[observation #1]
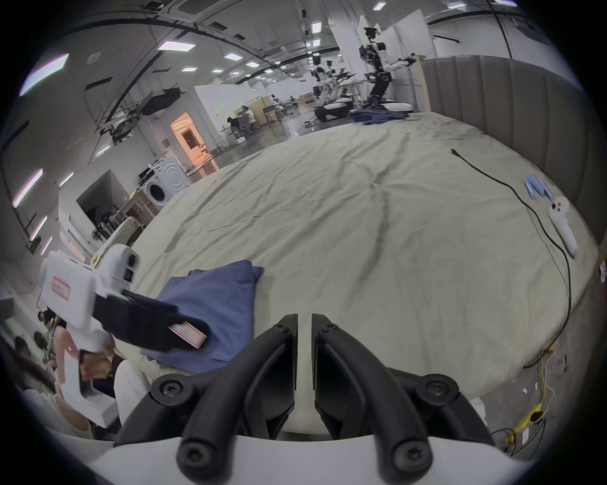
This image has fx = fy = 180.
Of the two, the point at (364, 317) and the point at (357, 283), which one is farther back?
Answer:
the point at (357, 283)
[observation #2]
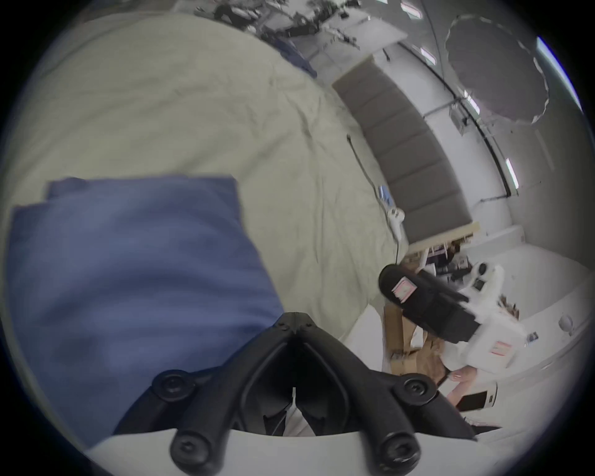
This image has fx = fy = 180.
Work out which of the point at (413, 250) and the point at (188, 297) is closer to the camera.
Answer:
the point at (188, 297)
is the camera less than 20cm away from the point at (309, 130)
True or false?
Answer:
false
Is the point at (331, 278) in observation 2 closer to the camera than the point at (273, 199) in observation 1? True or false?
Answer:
true
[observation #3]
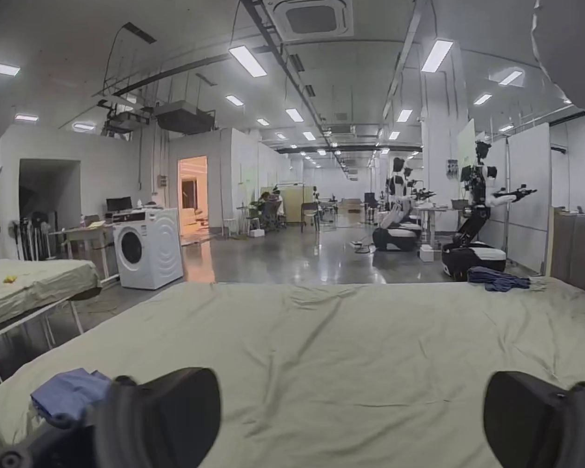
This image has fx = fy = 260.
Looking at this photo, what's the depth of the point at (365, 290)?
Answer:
roughly 105.3cm
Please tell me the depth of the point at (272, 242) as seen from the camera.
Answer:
roughly 571.3cm
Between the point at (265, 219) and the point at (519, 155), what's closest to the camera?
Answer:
the point at (519, 155)
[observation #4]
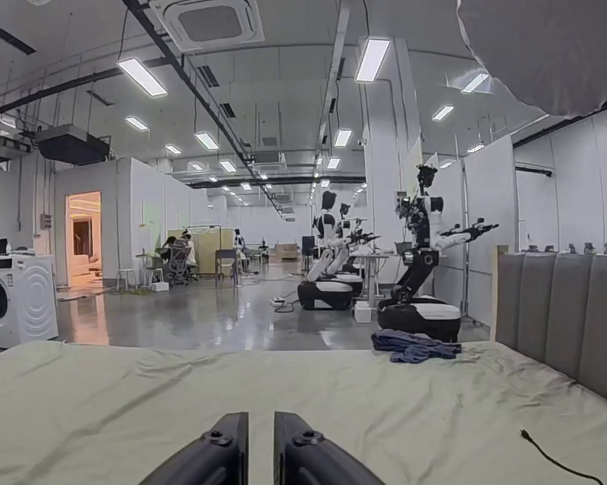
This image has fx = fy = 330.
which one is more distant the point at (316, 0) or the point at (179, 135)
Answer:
the point at (179, 135)
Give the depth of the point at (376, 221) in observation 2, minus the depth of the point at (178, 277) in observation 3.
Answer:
-257.4cm
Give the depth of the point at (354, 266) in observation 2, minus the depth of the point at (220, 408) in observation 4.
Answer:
-36.2cm
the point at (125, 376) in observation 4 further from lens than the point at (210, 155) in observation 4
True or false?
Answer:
false
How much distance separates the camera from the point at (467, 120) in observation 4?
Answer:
roughly 787.6cm
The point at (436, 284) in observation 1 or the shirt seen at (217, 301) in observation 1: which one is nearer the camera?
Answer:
the point at (436, 284) in observation 1
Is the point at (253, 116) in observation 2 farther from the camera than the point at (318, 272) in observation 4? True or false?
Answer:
false
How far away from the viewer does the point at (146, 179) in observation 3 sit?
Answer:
roughly 715.3cm
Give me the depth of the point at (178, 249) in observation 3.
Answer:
roughly 307.0cm
